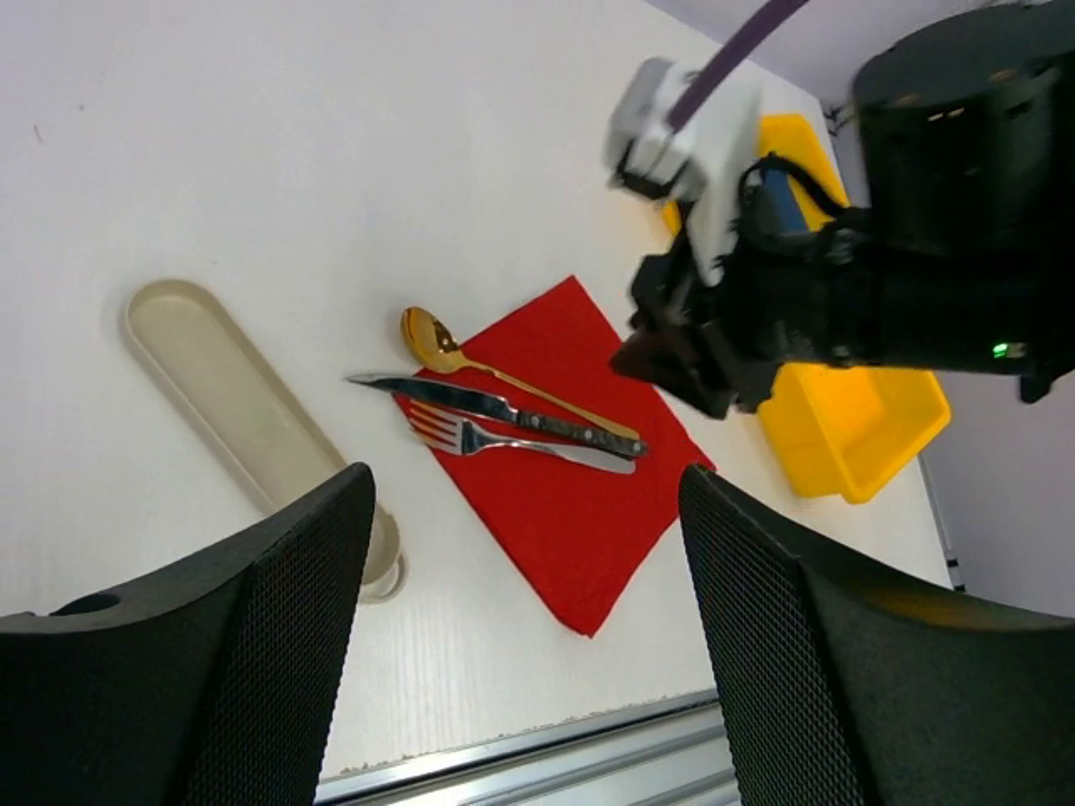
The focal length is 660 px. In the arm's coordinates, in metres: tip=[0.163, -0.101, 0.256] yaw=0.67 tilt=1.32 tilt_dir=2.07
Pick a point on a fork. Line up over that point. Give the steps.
Fork: at (442, 429)
Going straight down, the gripper lands at: (272, 595)
Offset right in the image ≈ 0.087 m
Offset up in the image ≈ 0.107 m
Image right, in the arm's axes = (cos(yaw), sin(yaw)) = (cos(0.67), sin(0.67)) = (0.784, 0.621)
Image up, in the arm's axes = (-sin(yaw), cos(yaw)) = (-0.621, 0.784)
Move = offset right × image right + offset up × image up = 0.087 × (0.784, 0.621) + 0.107 × (-0.621, 0.784) = (0.002, 0.138) m
New position = tip + move = (0.163, -0.101) + (0.002, 0.138) = (0.165, 0.037) m
Distance to move = √(0.002² + 0.138²) = 0.138 m
Lined up before the move (within 0.02 m)? 0.138 ≥ 0.02, so no
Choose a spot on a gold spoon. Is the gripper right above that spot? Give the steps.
Gold spoon: at (427, 336)
Going straight down, the gripper lands at: (272, 595)
Offset right in the image ≈ 0.065 m
Offset up in the image ≈ 0.158 m
Image right, in the arm's axes = (cos(yaw), sin(yaw)) = (cos(0.67), sin(0.67)) = (0.784, 0.621)
Image up, in the arm's axes = (-sin(yaw), cos(yaw)) = (-0.621, 0.784)
Move = offset right × image right + offset up × image up = 0.065 × (0.784, 0.621) + 0.158 × (-0.621, 0.784) = (-0.047, 0.164) m
New position = tip + move = (0.163, -0.101) + (-0.047, 0.164) = (0.116, 0.063) m
Distance to move = √((-0.047)² + 0.164²) = 0.171 m
Lined up (within 0.02 m)? 0.171 ≥ 0.02, so no
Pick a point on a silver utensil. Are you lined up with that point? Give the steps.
Silver utensil: at (439, 393)
Going straight down, the gripper lands at: (272, 595)
Offset right in the image ≈ 0.083 m
Offset up in the image ≈ 0.129 m
Image right, in the arm's axes = (cos(yaw), sin(yaw)) = (cos(0.67), sin(0.67)) = (0.784, 0.621)
Image up, in the arm's axes = (-sin(yaw), cos(yaw)) = (-0.621, 0.784)
Move = offset right × image right + offset up × image up = 0.083 × (0.784, 0.621) + 0.129 × (-0.621, 0.784) = (-0.015, 0.153) m
New position = tip + move = (0.163, -0.101) + (-0.015, 0.153) = (0.148, 0.052) m
Distance to move = √((-0.015)² + 0.153²) = 0.154 m
Lined up (within 0.02 m)? 0.154 ≥ 0.02, so no
